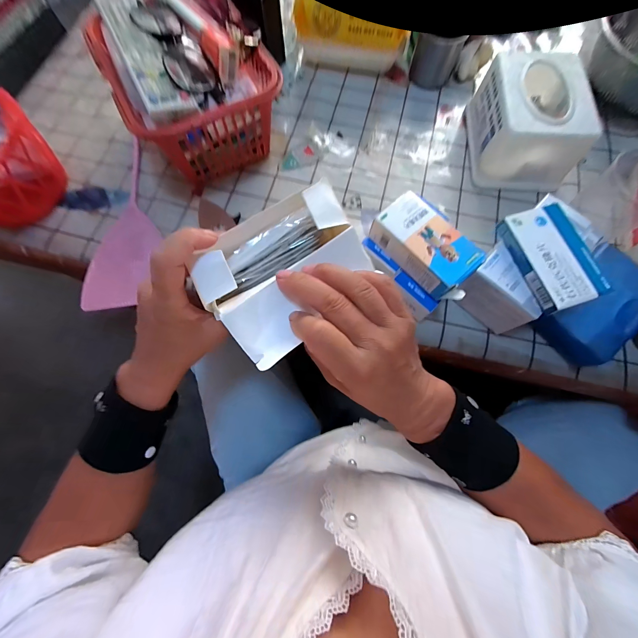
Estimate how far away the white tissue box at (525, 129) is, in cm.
37.5
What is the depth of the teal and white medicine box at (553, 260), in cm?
27.1
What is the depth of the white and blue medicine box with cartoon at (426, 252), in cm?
29.9
